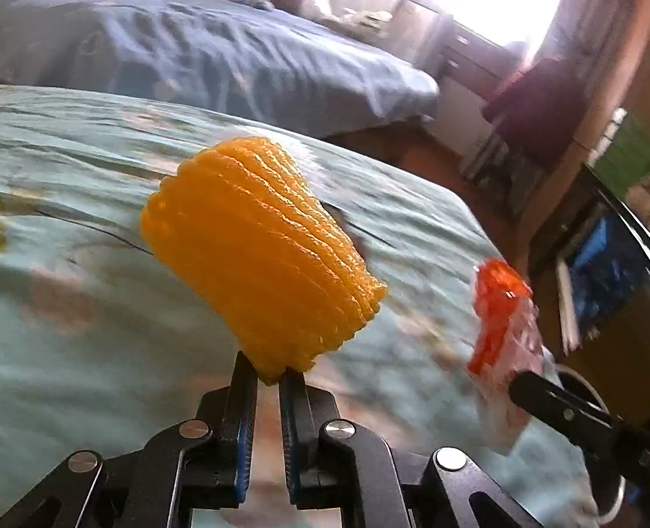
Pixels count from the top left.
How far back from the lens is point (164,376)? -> 13.9 centimetres.
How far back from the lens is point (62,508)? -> 4.2 centimetres.
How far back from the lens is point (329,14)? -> 186.7 centimetres.
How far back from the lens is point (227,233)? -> 9.7 centimetres.
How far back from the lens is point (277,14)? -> 150.0 centimetres.
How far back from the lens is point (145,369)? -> 13.7 centimetres.
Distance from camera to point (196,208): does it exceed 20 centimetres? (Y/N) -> N.
